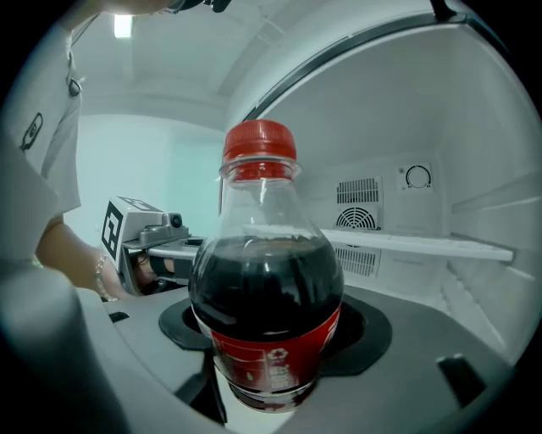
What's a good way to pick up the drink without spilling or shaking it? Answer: Grip it gently but firmly around the middle, keep it upright and move it smoothly.
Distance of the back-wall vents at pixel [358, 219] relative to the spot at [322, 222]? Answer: 9.3 cm
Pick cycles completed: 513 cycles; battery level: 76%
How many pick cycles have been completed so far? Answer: 513 cycles have been completed.
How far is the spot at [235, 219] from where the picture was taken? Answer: 8.7 cm
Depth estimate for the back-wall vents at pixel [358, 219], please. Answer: 22.4 cm
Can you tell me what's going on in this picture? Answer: A red-capped plastic bottle of dark drink is held up close in front of the white interior of what looks like a fridge, while a person's hand holds a device with a black-and-white marker on the left.
